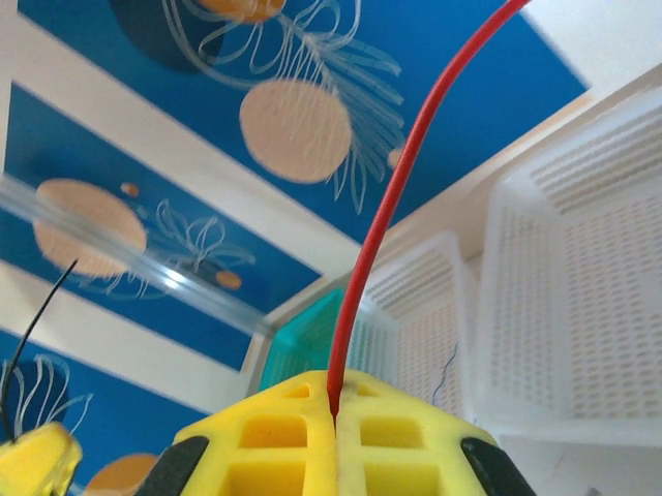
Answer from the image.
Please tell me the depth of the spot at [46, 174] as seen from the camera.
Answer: The depth of the spot at [46, 174] is 77.0cm.
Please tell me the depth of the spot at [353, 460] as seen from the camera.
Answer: The depth of the spot at [353, 460] is 5.8cm.
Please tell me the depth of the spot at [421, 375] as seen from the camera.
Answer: The depth of the spot at [421, 375] is 62.4cm.
